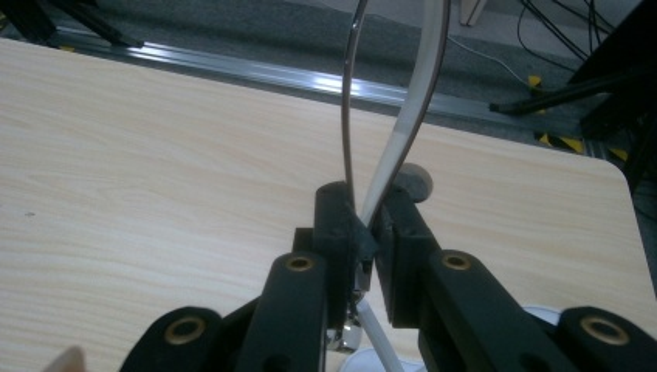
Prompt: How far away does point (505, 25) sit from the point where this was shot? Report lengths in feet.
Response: 4.8

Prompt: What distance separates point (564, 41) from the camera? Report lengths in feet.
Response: 4.7

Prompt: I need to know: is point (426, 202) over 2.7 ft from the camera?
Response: Nope.

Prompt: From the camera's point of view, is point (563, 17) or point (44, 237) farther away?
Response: point (563, 17)

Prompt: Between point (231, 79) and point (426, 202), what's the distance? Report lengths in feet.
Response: 3.5

